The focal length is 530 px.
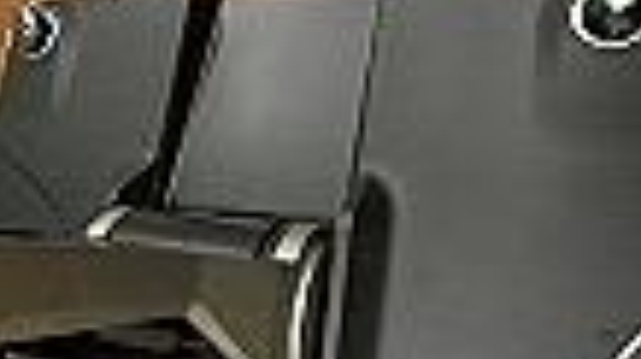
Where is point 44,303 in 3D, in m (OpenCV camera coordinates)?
(-0.095, 0.043, 0.177)

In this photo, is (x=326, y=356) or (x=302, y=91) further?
(x=302, y=91)

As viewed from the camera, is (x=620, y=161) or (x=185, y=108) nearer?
(x=620, y=161)

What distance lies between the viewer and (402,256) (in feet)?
1.322

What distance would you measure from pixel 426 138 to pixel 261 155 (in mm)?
148

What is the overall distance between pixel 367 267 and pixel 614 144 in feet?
0.646

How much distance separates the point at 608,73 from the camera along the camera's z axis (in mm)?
397

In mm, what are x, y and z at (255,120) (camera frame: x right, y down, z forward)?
(-60, -54, 493)

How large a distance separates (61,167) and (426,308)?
37.7cm

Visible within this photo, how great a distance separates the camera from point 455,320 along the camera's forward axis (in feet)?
1.281

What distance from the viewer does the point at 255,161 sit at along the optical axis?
0.482 m

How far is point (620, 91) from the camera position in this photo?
39.3 centimetres

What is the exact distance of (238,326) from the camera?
0.290 m

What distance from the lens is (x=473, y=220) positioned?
40.4 centimetres

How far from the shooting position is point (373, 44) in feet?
1.563

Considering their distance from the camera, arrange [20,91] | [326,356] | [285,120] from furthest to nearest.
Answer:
[20,91], [285,120], [326,356]

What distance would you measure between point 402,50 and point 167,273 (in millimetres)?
287

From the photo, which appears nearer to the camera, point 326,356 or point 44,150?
point 326,356

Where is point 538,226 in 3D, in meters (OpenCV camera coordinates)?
(0.160, 0.035, 0.398)

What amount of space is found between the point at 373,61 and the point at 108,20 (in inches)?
11.22

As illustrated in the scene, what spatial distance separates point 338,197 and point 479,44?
0.164 metres

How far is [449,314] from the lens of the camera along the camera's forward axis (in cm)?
39.1

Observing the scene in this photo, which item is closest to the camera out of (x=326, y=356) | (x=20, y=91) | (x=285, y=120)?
(x=326, y=356)
